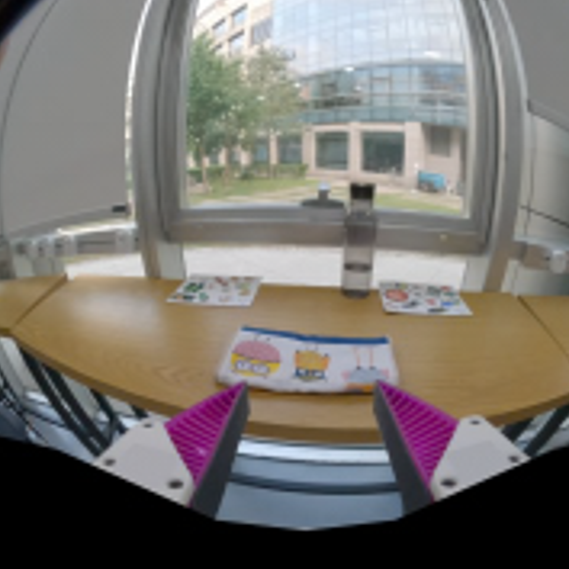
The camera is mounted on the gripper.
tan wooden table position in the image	(107,329)
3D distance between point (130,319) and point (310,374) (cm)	41.9
